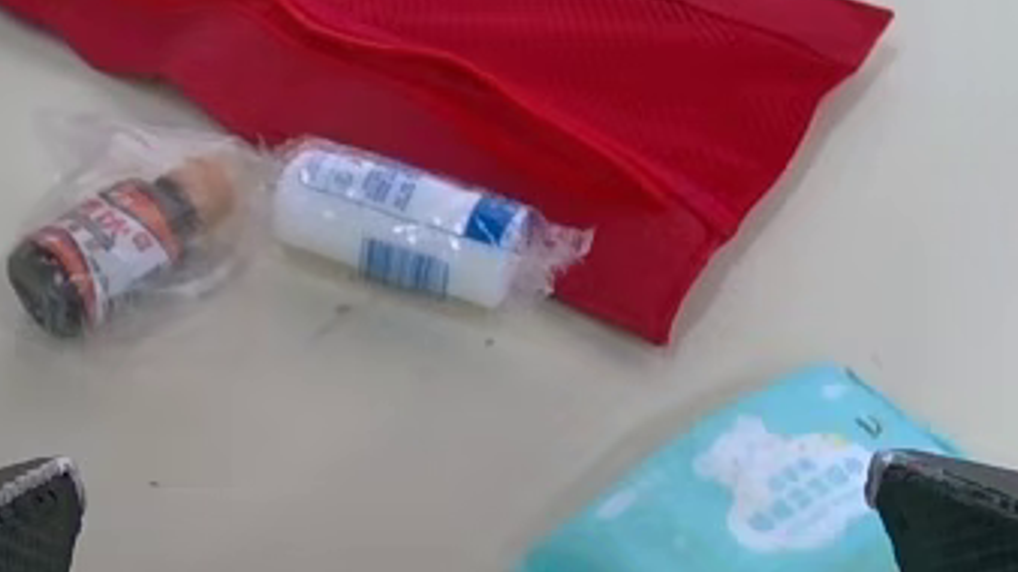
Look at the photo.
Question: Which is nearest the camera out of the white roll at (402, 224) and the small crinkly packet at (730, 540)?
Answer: The small crinkly packet.

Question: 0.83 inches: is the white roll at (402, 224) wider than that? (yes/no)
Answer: Yes.

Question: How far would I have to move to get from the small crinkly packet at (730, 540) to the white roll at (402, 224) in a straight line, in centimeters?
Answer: 11.9 centimeters.

